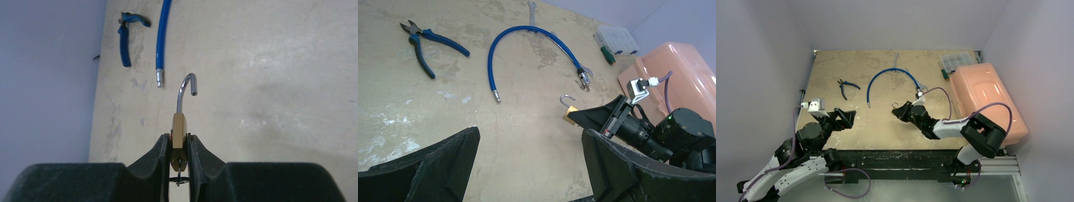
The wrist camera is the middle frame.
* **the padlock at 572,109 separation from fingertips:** 28.4 centimeters
